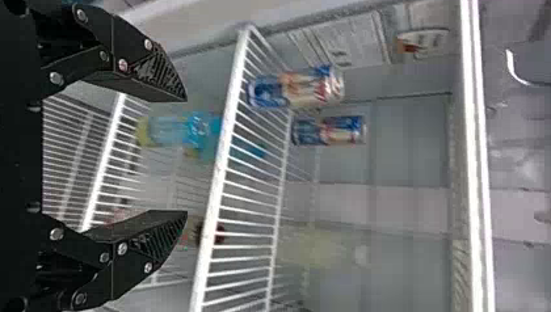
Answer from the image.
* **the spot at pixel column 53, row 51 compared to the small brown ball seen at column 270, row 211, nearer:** Small brown ball not found.
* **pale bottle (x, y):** column 320, row 248
